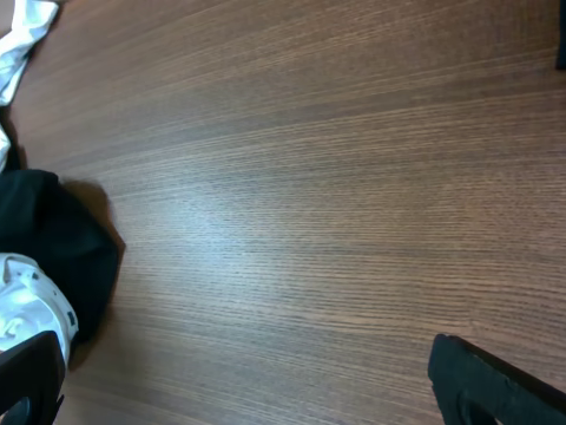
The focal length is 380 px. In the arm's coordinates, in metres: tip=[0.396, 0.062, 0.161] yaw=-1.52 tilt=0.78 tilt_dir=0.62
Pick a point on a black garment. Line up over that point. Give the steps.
Black garment: at (24, 217)
Going straight down, the gripper lands at: (382, 315)
Gap right in the picture: about -0.331 m
Gap up in the picture: about 0.084 m
Picture right, in the arm's axes = (cos(yaw), sin(yaw)) = (cos(-1.52), sin(-1.52)) = (0.051, -0.999)
Picture up, in the arm's axes = (-sin(yaw), cos(yaw)) = (0.999, 0.051)
Move = gap right * picture right + gap up * picture up = -0.331 * (0.051, -0.999) + 0.084 * (0.999, 0.051) = (0.067, 0.335) m
Target = tip + move = (0.396, 0.062) + (0.067, 0.335) = (0.463, 0.397) m
Distance to move = sqrt(0.067^2 + 0.335^2) = 0.342 m
Lined up before moving (within 0.02 m)? 0.342 >= 0.02, so no
